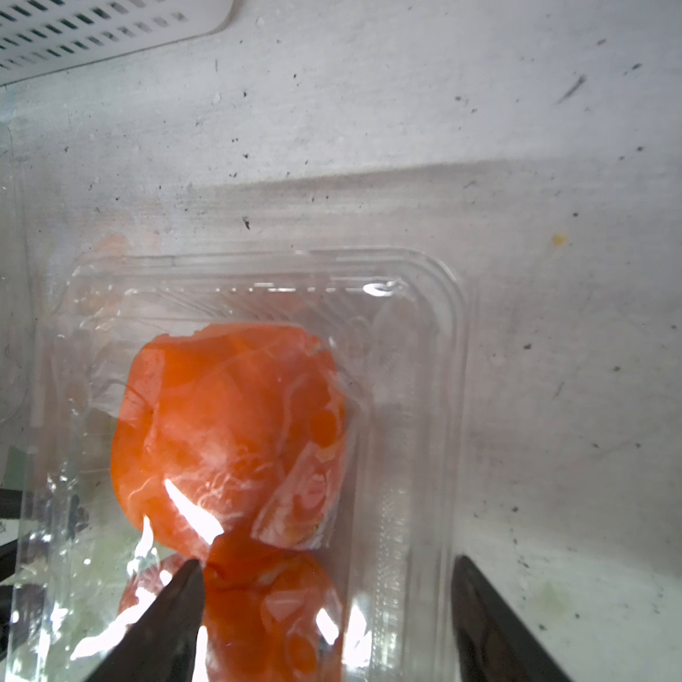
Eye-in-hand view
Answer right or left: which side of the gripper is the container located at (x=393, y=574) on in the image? right
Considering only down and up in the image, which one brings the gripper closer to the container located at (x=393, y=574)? down
